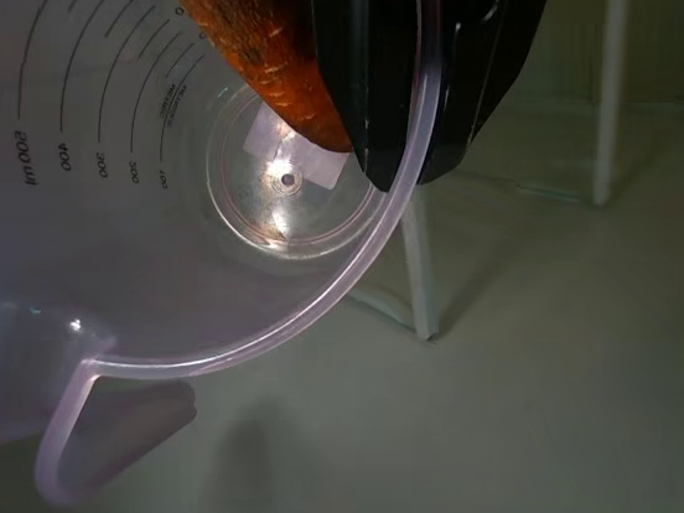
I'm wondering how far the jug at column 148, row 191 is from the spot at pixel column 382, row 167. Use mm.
103 millimetres.
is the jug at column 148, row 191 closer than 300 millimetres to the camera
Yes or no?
Yes.
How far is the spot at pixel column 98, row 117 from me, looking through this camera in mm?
146 millimetres.
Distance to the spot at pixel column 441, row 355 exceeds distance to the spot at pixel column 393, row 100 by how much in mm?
174 millimetres.
